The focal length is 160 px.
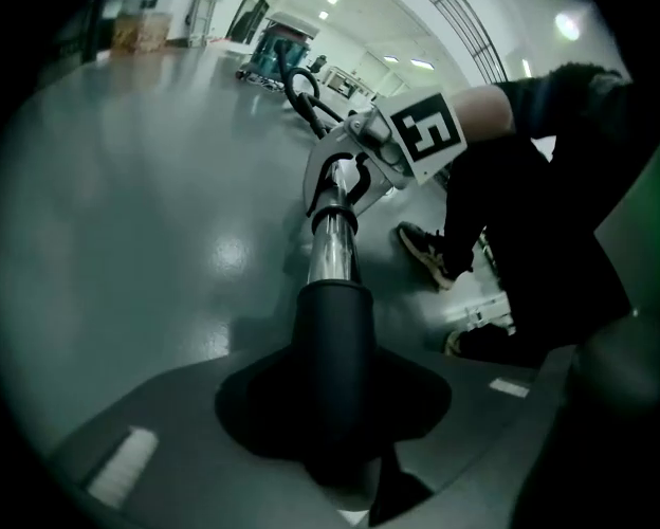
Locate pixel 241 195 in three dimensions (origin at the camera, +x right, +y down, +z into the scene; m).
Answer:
(-0.173, -0.134, 0.275)

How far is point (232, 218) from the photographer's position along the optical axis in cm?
24.6

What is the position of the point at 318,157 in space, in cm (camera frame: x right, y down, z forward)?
(-1.4, -12.5, 16.4)

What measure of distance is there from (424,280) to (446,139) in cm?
48.2

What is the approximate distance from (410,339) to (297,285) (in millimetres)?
304

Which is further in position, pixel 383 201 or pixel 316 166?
pixel 383 201

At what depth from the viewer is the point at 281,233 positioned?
28.9 centimetres

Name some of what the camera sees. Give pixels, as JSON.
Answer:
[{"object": "floor nozzle", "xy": [333, 348]}]

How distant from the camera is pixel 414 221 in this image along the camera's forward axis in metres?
0.691

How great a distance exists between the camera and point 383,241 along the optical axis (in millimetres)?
466

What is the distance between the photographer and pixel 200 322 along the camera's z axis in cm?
16.4

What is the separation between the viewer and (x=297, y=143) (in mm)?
472

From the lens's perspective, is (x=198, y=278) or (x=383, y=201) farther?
(x=383, y=201)

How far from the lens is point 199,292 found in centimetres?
17.7

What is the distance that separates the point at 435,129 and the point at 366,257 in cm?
30.7

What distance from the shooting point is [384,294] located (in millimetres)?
366

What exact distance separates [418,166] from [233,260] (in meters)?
0.271

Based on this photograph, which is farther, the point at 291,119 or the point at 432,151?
the point at 291,119
